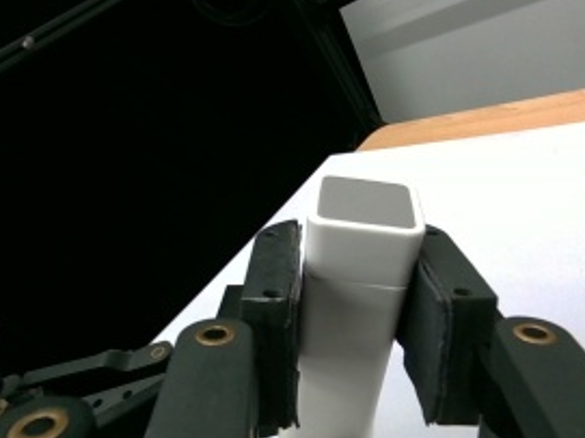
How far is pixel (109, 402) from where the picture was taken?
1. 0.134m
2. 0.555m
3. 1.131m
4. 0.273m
1
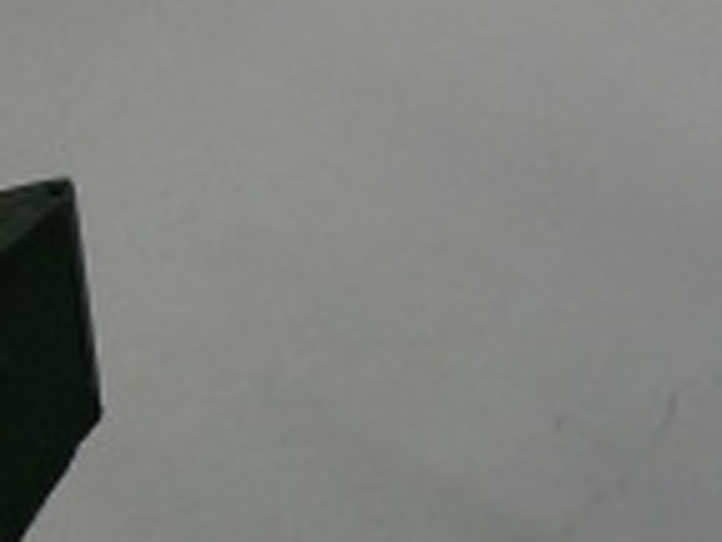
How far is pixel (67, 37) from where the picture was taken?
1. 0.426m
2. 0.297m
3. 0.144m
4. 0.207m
4
